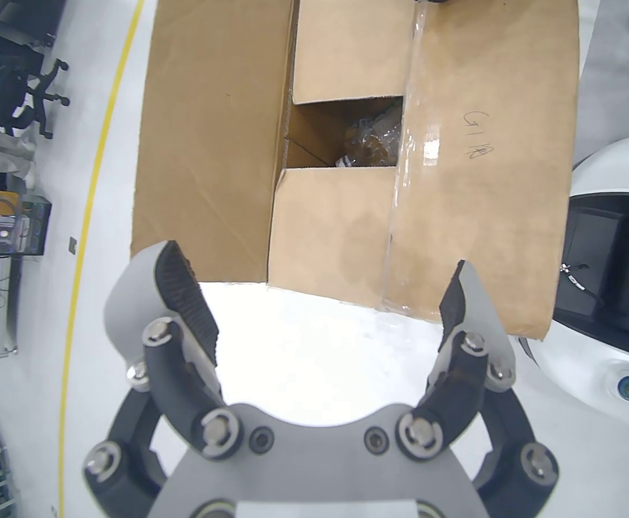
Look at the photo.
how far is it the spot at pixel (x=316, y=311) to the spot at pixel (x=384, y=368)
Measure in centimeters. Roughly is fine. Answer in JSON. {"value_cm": 13}
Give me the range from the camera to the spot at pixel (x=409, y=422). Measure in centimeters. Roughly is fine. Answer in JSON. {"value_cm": 6}
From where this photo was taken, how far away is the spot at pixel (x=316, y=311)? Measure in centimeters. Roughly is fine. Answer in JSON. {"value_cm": 44}
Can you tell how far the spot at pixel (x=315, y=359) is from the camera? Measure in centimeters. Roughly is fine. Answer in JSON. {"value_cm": 44}
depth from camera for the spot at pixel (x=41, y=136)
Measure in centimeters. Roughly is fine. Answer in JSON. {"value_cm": 231}
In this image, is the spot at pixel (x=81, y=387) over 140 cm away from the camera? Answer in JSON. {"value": true}
